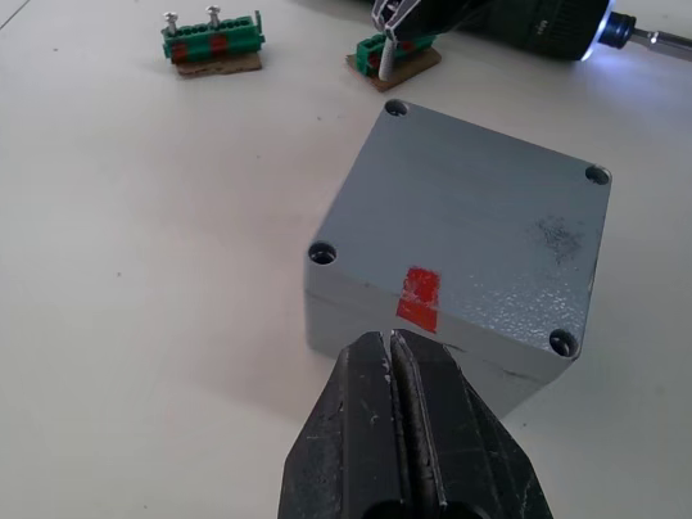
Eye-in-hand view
Operator: will need to grip the shallow square grey plastic lid at (465,202), how wide is it
I need it in centimetres. Return JSON.
Robot: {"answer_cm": 7.2}
Operator: camera to the shallow square grey plastic lid at (465,202) distance pls
I need it in centimetres. Return JSON.
Robot: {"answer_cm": 14.2}
